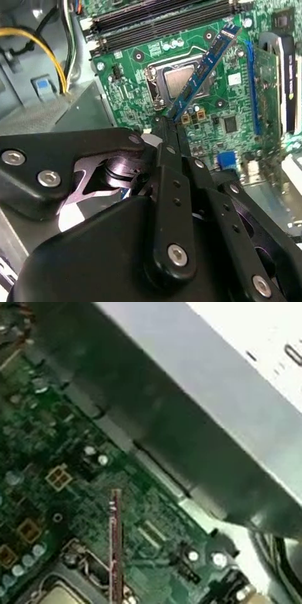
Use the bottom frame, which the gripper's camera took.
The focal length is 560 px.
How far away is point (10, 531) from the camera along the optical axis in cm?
29.0

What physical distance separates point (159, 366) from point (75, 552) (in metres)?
0.16

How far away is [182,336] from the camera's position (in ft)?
0.53

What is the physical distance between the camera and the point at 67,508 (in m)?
0.29

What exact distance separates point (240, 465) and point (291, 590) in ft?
0.49

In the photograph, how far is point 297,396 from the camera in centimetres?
16.6

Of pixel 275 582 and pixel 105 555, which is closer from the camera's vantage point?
pixel 105 555

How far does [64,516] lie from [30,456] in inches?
1.46

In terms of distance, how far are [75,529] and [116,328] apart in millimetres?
156

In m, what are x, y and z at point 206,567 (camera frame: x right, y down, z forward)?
(0.029, 0.062, 0.305)

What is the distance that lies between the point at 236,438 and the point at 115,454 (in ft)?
0.47

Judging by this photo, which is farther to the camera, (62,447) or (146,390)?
(62,447)

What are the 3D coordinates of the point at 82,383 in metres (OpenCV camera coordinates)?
(-0.035, -0.035, 0.287)

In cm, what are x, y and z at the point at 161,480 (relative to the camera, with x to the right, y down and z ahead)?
(0.5, 1.5, 30.8)

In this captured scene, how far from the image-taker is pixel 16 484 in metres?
0.29

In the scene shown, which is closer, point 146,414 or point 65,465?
point 146,414

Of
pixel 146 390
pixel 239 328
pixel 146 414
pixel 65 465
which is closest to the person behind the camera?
pixel 239 328

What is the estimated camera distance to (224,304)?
6.47 inches

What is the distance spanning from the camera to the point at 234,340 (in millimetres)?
164

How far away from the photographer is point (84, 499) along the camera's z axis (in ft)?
0.97

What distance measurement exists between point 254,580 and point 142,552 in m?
0.07

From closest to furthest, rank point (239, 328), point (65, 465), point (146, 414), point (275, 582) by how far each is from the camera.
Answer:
1. point (239, 328)
2. point (146, 414)
3. point (65, 465)
4. point (275, 582)

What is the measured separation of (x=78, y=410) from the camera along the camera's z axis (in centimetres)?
29.9
